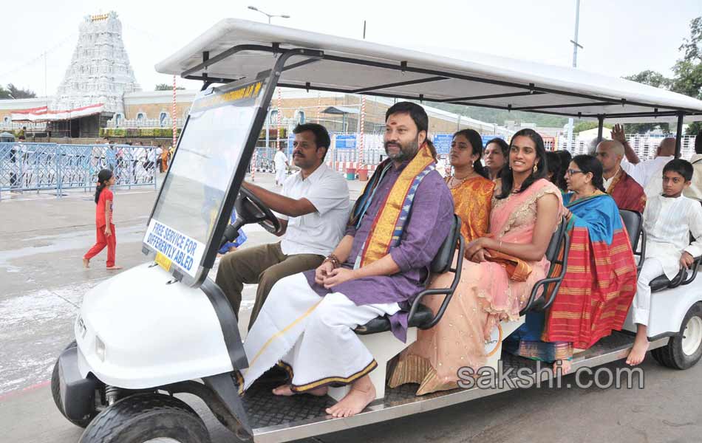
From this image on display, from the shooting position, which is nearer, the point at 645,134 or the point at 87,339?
the point at 87,339

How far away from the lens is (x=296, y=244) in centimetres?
365

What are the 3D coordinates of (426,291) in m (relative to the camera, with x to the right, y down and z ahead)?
(0.38, 0.36, 2.79)

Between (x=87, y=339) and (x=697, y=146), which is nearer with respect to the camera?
(x=87, y=339)

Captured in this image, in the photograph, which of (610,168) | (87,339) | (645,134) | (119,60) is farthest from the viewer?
(119,60)

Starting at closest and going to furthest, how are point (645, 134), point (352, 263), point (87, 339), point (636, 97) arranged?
point (87, 339) → point (352, 263) → point (636, 97) → point (645, 134)

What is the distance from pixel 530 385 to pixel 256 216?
1944 millimetres

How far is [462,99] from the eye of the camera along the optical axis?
4.85 meters

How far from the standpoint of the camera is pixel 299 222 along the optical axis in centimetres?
369

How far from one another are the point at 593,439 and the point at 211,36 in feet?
9.85

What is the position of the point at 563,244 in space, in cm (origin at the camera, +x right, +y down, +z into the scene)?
(137, 15, 353)

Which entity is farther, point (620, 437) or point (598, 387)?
point (598, 387)

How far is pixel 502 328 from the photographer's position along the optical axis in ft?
10.5

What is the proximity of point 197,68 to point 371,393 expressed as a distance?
1.94 m

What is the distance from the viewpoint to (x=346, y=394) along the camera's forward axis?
2646 millimetres

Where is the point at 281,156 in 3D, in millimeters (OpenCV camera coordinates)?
(-2260, -2116, 17656)

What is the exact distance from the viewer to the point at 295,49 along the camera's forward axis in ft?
7.92

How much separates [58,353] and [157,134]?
42722 millimetres

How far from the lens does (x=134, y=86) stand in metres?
62.1

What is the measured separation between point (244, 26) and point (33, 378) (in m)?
3.17

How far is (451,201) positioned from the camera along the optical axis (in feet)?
9.59

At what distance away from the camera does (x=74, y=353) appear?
103 inches

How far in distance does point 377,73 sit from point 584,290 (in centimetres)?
193
